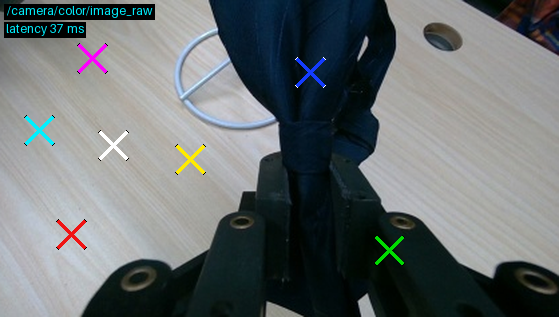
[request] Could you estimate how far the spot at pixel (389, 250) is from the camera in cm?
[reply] 6.4 cm.
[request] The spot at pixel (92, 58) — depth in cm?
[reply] 30.1 cm.
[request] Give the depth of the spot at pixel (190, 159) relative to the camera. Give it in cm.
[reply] 26.1 cm.
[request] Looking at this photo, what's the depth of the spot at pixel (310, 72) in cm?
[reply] 8.1 cm.
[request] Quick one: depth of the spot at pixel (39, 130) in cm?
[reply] 26.1 cm.
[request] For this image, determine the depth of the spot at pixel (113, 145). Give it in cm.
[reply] 26.1 cm.
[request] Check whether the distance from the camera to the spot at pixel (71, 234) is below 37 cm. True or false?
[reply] True.
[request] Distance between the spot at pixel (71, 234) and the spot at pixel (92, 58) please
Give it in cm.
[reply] 18.4 cm.
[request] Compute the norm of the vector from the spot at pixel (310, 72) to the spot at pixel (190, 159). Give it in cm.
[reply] 20.2 cm.
